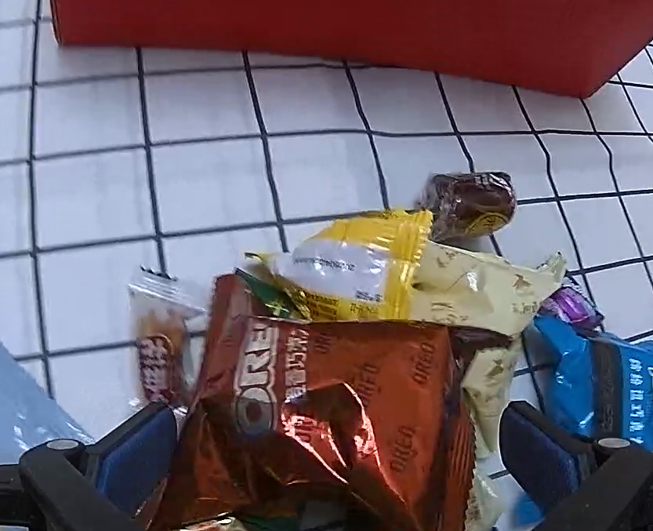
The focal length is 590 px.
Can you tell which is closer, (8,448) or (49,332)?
(8,448)

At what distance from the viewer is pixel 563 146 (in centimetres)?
29.4

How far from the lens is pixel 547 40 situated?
25.4cm

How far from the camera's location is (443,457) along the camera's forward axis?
0.428 ft

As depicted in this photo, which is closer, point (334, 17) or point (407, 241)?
point (407, 241)

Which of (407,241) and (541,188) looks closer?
(407,241)

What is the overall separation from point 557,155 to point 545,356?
0.363 ft

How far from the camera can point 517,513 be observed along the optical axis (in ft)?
0.713

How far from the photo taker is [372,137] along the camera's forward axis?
0.258 m

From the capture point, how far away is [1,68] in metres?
0.220

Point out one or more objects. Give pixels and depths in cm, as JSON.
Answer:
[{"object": "copper Oreo bag", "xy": [338, 423], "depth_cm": 13.2}]

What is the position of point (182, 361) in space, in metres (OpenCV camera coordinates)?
(-0.048, 0.032, 0.190)

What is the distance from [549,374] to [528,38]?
157mm

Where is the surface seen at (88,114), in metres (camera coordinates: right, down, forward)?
(-0.099, -0.062, 0.225)

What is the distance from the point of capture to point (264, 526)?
0.498ft

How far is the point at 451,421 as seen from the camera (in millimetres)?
137

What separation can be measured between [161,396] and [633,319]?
0.227 m

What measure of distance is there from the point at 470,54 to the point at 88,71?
0.178 m
